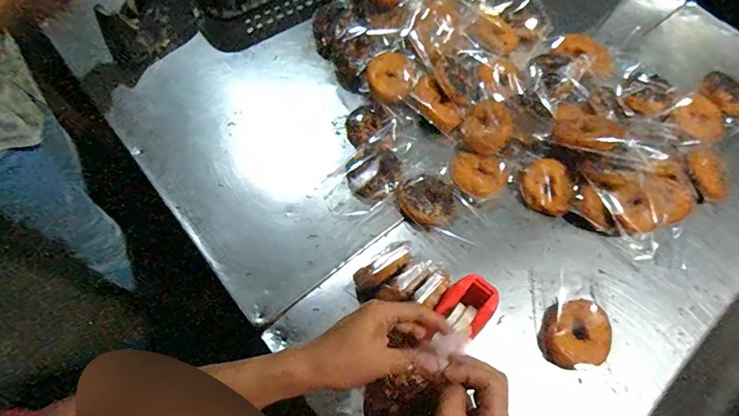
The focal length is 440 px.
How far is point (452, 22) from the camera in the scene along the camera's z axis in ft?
2.80

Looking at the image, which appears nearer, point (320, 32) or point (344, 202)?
point (344, 202)

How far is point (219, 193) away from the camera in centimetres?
76.7

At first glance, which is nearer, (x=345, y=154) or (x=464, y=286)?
(x=464, y=286)

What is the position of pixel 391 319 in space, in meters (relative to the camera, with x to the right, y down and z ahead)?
(0.021, 0.104, 0.412)

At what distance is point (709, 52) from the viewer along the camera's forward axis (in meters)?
0.96

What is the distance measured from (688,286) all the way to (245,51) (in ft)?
3.01

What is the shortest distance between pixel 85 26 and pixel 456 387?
87.8 centimetres

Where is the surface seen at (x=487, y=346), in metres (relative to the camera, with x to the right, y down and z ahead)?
(0.182, 0.214, 0.681)

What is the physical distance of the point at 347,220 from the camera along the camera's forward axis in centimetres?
75.7

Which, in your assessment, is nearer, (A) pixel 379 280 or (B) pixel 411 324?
(B) pixel 411 324

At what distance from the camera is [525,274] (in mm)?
727

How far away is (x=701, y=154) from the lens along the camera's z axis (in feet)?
2.53

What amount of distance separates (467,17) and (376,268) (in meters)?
0.58

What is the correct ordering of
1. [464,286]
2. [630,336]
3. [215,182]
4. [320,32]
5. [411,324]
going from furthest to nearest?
1. [320,32]
2. [215,182]
3. [630,336]
4. [464,286]
5. [411,324]

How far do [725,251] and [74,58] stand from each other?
123.3 cm

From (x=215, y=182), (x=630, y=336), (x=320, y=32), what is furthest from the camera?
(x=320, y=32)

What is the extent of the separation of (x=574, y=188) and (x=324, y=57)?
0.55 m

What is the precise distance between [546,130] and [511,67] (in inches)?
8.22

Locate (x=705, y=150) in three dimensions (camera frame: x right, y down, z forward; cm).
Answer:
(58.9, -10.2, 77.5)

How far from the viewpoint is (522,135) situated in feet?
2.53

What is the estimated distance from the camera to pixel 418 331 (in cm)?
43.4

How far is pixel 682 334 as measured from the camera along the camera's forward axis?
0.70 meters
